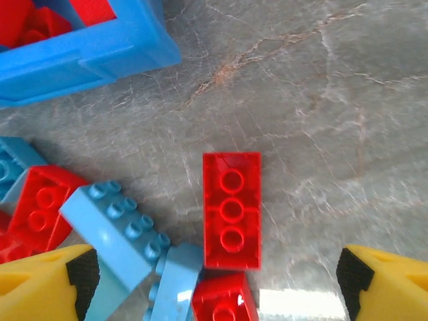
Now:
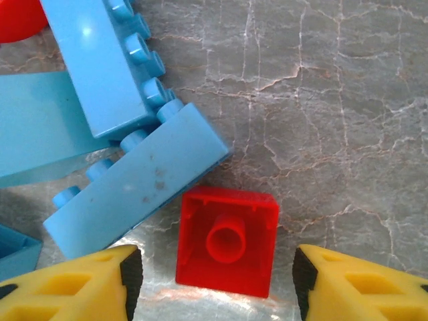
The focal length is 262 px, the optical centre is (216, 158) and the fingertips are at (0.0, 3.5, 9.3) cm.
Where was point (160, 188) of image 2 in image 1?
[178, 309]
